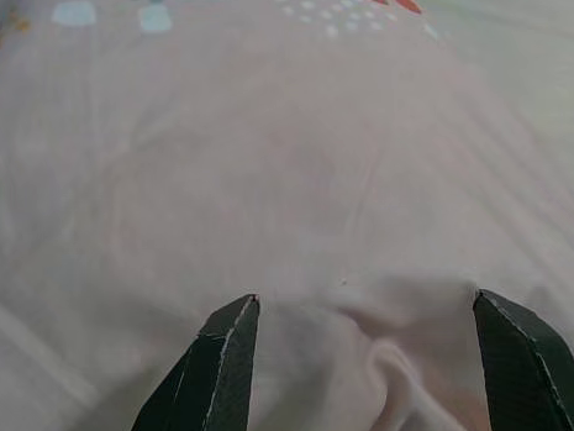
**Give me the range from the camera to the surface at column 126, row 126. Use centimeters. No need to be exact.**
19 cm

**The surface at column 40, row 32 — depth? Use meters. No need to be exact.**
0.22 m

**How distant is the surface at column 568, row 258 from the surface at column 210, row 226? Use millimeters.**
139 mm

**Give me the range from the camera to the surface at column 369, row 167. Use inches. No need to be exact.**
7 in

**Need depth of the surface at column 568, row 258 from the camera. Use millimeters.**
192 mm

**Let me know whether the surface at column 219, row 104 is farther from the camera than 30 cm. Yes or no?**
no

